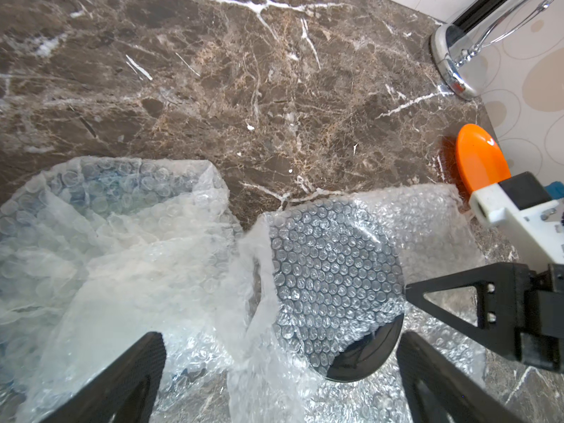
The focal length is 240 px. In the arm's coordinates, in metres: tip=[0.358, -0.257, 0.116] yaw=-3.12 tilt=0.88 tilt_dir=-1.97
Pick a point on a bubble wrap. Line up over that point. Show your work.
Bubble wrap: pixel (109, 243)
Going straight down, the gripper lands at: (232, 325)
Offset right in the picture ≈ -0.075 m
Offset up in the picture ≈ 0.046 m
Picture right, in the arm's axes = (cos(yaw), sin(yaw)) = (cos(-3.12), sin(-3.12)) = (-1.000, -0.022)
Picture up, in the arm's axes = (-sin(yaw), cos(yaw)) = (0.022, -1.000)
Move = offset right * picture right + offset up * picture up = -0.075 * (-1.000, -0.022) + 0.046 * (0.022, -1.000) = (0.076, -0.044) m
Target = tip + move = (0.358, -0.257) + (0.076, -0.044) = (0.434, -0.301) m
Length of the move = sqrt(0.076^2 + (-0.044)^2) = 0.088 m
Already lined up (within 0.02 m)? 0.088 >= 0.02, so no
